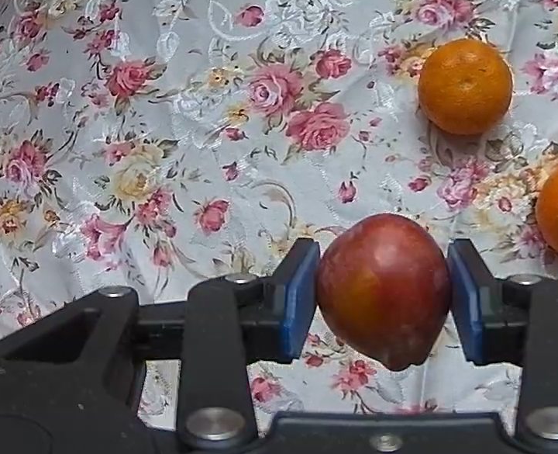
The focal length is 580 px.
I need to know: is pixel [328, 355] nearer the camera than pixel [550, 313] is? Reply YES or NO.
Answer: NO
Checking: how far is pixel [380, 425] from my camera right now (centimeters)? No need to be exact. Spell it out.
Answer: seven centimetres
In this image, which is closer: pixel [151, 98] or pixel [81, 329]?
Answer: pixel [81, 329]
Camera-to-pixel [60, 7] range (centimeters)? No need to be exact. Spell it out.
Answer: thirty-two centimetres
